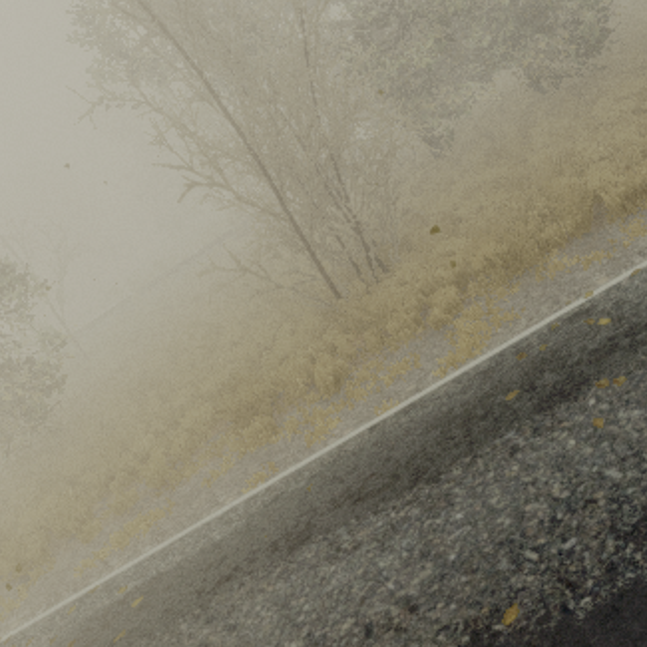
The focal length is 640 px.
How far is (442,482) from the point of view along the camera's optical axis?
21.8 ft

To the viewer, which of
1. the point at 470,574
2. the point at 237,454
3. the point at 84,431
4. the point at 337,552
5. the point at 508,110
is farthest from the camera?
the point at 508,110

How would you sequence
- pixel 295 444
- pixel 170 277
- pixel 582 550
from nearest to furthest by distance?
1. pixel 582 550
2. pixel 295 444
3. pixel 170 277

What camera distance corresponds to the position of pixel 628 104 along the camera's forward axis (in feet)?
44.7

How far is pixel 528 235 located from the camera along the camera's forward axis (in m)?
10.7

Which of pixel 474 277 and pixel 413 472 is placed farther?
pixel 474 277

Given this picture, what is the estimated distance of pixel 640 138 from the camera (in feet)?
37.4

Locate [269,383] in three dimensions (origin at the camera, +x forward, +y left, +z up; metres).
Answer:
(12.14, 1.01, -1.01)

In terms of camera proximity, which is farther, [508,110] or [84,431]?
[508,110]

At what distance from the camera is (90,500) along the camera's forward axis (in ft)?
42.9

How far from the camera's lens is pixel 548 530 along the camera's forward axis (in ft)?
17.6

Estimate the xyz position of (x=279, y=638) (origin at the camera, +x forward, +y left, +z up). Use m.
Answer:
(6.20, 0.40, -2.72)

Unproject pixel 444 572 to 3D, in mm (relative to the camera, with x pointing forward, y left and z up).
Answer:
(5647, -982, -1968)

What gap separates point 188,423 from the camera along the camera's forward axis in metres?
12.4

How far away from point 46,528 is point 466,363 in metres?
9.34

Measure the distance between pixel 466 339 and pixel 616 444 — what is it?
355 centimetres

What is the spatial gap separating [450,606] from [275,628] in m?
1.85

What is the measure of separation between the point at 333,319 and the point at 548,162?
550 cm

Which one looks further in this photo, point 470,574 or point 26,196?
point 26,196

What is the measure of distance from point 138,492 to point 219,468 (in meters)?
2.22

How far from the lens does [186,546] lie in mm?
8901

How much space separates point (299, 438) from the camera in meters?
10.0

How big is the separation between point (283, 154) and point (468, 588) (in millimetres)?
8600
